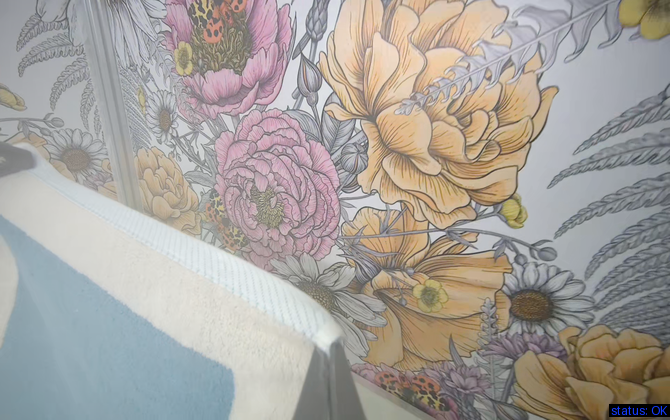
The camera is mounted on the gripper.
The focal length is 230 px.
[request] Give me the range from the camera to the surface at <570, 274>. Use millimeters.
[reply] About 330mm.
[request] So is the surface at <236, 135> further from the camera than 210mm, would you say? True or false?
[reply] true
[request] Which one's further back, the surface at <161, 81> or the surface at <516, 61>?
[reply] The farther one is the surface at <161, 81>.
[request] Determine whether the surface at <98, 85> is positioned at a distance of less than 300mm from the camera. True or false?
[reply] false
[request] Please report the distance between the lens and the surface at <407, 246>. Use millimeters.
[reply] It's about 419mm away.
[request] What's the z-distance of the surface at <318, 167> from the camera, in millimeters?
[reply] Estimated at 451mm.
